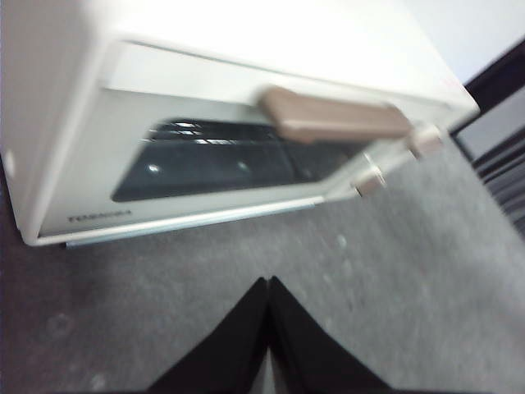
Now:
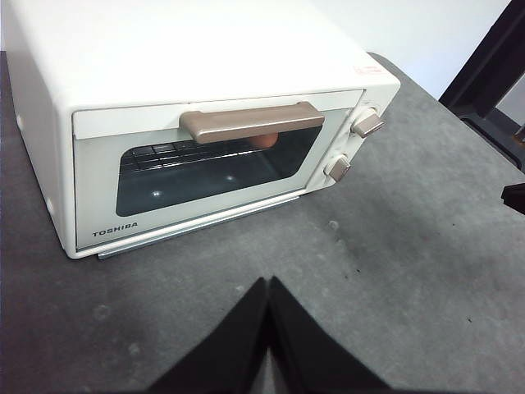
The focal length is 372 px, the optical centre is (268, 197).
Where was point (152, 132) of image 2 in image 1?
[210, 103]
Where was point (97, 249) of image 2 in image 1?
[67, 236]
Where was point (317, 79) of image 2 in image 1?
[408, 77]
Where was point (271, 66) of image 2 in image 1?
[362, 46]
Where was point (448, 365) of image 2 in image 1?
out of view
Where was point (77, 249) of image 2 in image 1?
[40, 235]
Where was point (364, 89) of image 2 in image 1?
[446, 105]
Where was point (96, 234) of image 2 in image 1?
[72, 218]
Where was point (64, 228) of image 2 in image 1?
[31, 203]
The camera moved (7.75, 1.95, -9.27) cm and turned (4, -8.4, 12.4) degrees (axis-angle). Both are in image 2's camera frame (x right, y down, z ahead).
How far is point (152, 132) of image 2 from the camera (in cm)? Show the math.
In image 1: (210, 103)
Lens distortion: small
Corrected for the turn = (210, 103) rotated by (-4, 8.4, -12.4) degrees = (250, 140)
Parallax in x = 250 - 152 = 98 px
Pixels from centre = 250 - 268 = -18 px
Depth = (focal length * move right - pixels from centre * move ahead) / parallax = (372 * 7.75 - (-18) * (-9.27)) / 98 = (2883 - 166.86) / 98 = 2716.14 / 98 = 27.7 cm
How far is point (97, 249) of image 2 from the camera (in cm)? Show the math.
In image 1: (67, 236)
Lens distortion: small
Corrected for the turn = (67, 236) rotated by (-4, 8.4, -12.4) degrees = (145, 294)
Parallax in x = 145 - 97 = 48 px
Pixels from centre = 145 - 268 = -123 px
Depth = (focal length * move right - pixels from centre * move ahead) / parallax = (372 * 7.75 - (-123) * (-9.27)) / 48 = (2883 - 1140.21) / 48 = 1742.79 / 48 = 36.3 cm
